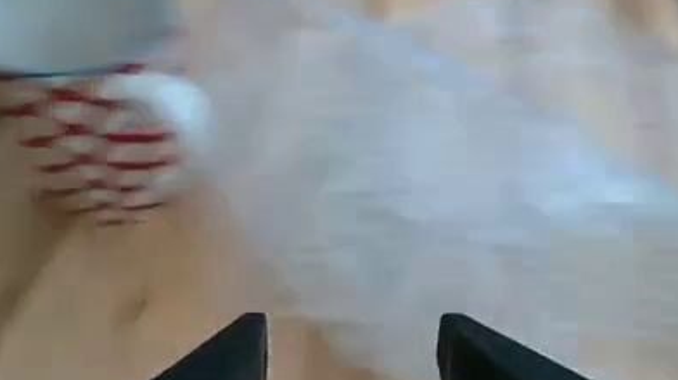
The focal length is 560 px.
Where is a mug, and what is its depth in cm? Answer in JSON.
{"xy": [64, 23], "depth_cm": 24.6}
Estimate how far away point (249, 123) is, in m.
0.33
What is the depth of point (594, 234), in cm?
29.9
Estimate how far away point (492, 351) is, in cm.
8.6
